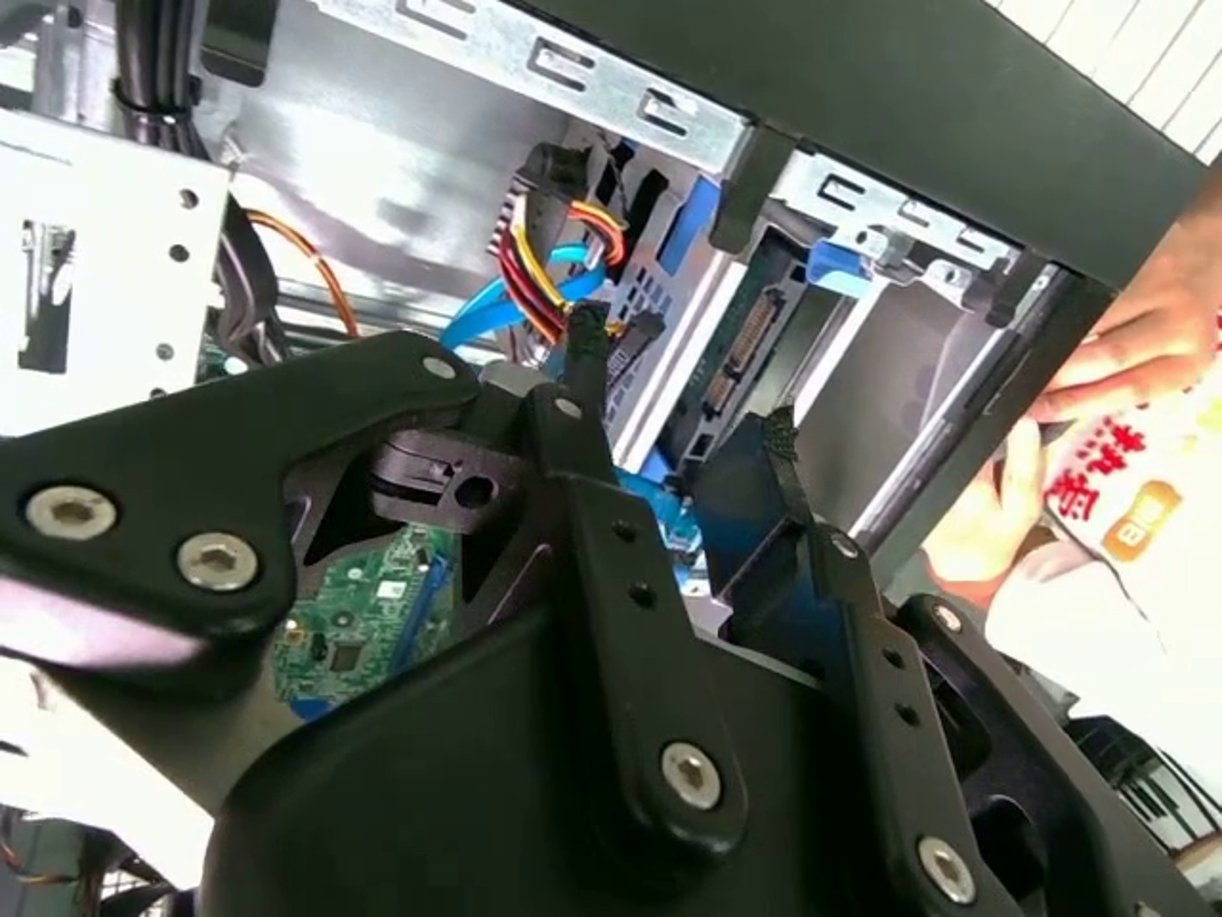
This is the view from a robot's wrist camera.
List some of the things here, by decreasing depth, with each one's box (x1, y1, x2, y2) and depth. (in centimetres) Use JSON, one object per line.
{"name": "green circuit board", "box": [273, 525, 456, 718], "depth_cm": 40.6}
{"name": "orange cable", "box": [246, 210, 359, 338], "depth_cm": 28.2}
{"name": "green circuit board", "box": [680, 237, 796, 415], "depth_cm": 19.4}
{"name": "metal drive bracket", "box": [771, 153, 1016, 269], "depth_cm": 16.6}
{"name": "black cable bundle", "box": [115, 0, 288, 365], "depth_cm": 13.5}
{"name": "metal drive bracket", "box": [0, 111, 229, 436], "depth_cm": 12.7}
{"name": "metal drive bracket", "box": [315, 0, 748, 176], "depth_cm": 12.2}

